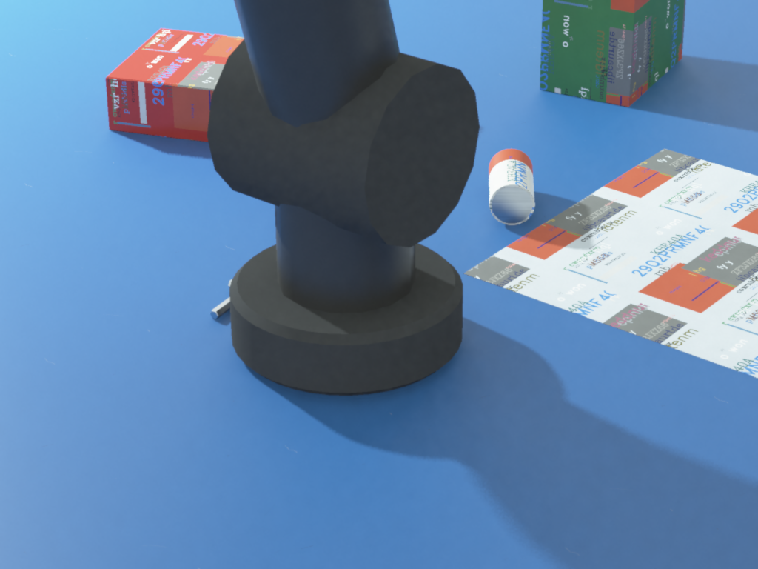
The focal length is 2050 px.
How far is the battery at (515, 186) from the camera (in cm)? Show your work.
Actual span ≈ 2.5 cm
Edges: (489, 187), (533, 186)
Span in the image = √((533 − 489)² + (187 − 186)²) = 44 px
Depth = focal length × actual span ÷ span in the image = 2050 × 2.5 ÷ 44 = 116.5 cm
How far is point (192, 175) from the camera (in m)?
1.24
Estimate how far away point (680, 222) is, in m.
1.18
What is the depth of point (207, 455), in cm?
96.9
